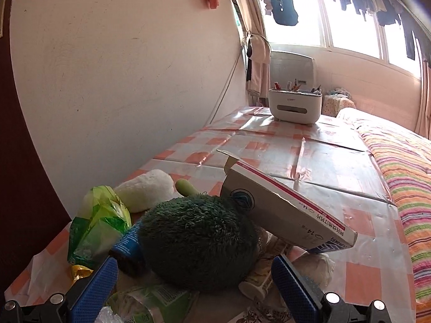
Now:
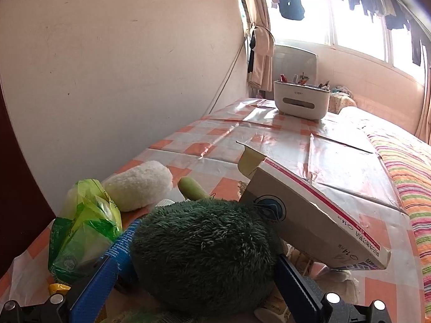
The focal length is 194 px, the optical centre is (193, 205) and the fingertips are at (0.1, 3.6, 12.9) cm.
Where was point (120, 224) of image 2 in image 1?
[129, 221]
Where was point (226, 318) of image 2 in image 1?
[215, 294]
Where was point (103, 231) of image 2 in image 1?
[116, 226]
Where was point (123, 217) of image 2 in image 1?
[132, 216]
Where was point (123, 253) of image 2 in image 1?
[132, 241]
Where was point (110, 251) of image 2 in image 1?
[122, 241]
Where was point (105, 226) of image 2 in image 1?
[118, 222]
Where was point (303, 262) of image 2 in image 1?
[280, 245]
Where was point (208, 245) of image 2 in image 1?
[190, 225]
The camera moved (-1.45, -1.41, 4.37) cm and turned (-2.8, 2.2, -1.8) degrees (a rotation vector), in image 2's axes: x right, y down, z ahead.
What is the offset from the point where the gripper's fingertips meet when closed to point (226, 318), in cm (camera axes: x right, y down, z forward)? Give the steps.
Match in image 1: (215, 294)
Lens distortion: too large to triangulate
Depth: about 14.2 cm
Right of the camera: about 2.7 cm
Down from the camera: about 9.6 cm
From the fingertips = (right, down, depth) - fingertips = (2.7, 9.6, 14.2) - (0.1, 3.6, 12.9) = (2.6, 6.0, 1.3) cm
Would the fingertips close on that exact spot? no
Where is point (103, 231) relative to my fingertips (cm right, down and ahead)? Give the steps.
Match in image 1: (116, 226)
Lens distortion: small
With the camera's turn undone = (116, 226) rotated by (2.8, -2.2, 1.8) degrees = (107, 214)
Disparity in y = 214 - 231 = -17 px
Pixels from centre = 214 - 205 = 9 px
Depth = (focal length * move down - pixels from centre * move ahead) / disparity = (194 * (-1.41) - 9 * 4.37) / (-17) = (-273.54 - 39.33) / (-17) = -312.87 / (-17) = 18.4 cm
Right of the camera: about -9.3 cm
Down from the camera: about 2.7 cm
From the fingertips = (right, down, depth) - fingertips = (-9.3, 2.7, 18.4) - (0.1, 3.6, 12.9) = (-9.4, -0.9, 5.5) cm
Would the fingertips close on that exact spot? no
